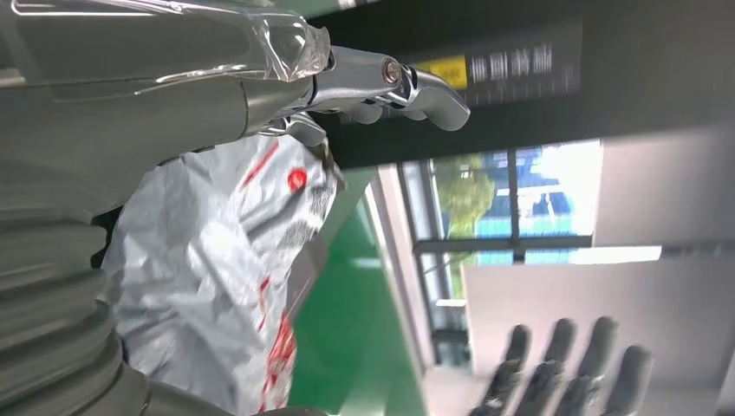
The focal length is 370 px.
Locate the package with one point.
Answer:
(225,260)

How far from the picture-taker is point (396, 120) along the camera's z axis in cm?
34.6

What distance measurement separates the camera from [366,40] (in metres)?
0.32
